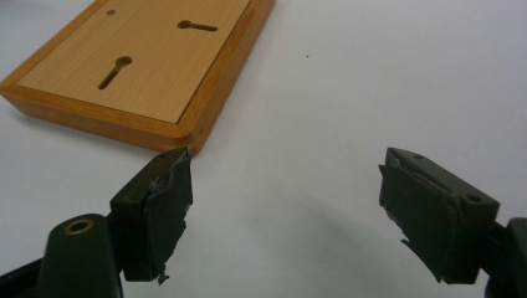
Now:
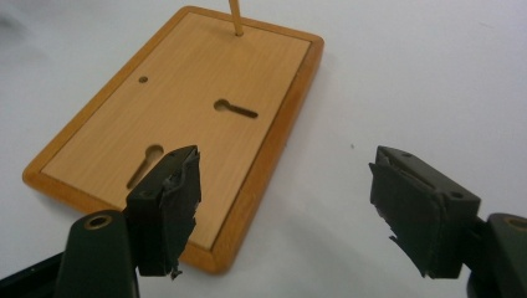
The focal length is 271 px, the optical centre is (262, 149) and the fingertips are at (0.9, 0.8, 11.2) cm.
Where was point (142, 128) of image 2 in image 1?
[111, 46]
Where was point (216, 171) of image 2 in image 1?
[180, 71]
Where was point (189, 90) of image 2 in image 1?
[154, 16]
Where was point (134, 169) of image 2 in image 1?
[105, 75]
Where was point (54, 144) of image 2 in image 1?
[27, 63]
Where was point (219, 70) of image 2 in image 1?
[181, 0]
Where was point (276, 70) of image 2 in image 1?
out of view
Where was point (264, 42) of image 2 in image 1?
out of view
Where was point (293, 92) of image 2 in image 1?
[250, 10]
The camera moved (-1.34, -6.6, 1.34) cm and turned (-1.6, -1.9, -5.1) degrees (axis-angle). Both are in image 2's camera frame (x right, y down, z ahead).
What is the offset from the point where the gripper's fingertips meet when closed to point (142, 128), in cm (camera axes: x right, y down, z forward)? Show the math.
Same point in image 1: (111, 46)
Lens distortion: small
Without the rotation = (111, 46) rotated by (1.6, 1.9, 5.1) degrees = (131, 26)
Shift in y = 26 − 128 = -102 px
Pixels from centre = 26 − 149 = -123 px
Depth = (focal length × move down − pixels from centre × move ahead) ÷ shift = (271 × (-6.6) − (-123) × 1.34) ÷ (-102) = (-1788.6 − (-164.82)) ÷ (-102) = -1623.78 ÷ (-102) = 15.9 cm
Right of the camera = (x − centre x) × depth ÷ focal length = (142 − 262) × 15.9 ÷ 271 = -7.0 cm
Down from the camera = (y − centre y) × depth ÷ focal length = (128 − 149) × 15.9 ÷ 271 = -1.2 cm
Offset = (right, down, depth) − fingertips = (-7.0, -1.2, 15.9) − (0.9, 0.8, 11.2) = (-7.9, -2.0, 4.7) cm
Between the fingers? no
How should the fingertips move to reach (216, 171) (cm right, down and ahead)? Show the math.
Same point in image 1: (180, 71)
Lens distortion: small
Without the rotation = (180, 71) rotated by (1.6, 1.9, 5.1) degrees = (197, 57)
Shift in y = 57 − 171 = -114 px
Pixels from centre = 57 − 149 = -92 px
Depth = (focal length × move down − pixels from centre × move ahead) ÷ shift = (271 × (-6.6) − (-92) × 1.34) ÷ (-114) = (-1788.6 − (-123.28)) ÷ (-114) = -1665.32 ÷ (-114) = 14.6 cm
Right of the camera = (x − centre x) × depth ÷ focal length = (216 − 262) × 14.6 ÷ 271 = -2.5 cm
Down from the camera = (y − centre y) × depth ÷ focal length = (171 − 149) × 14.6 ÷ 271 = 1.2 cm
Offset = (right, down, depth) − fingertips = (-2.5, 1.2, 14.6) − (0.9, 0.8, 11.2) = (-3.4, 0.4, 3.4) cm
Between the fingers? no
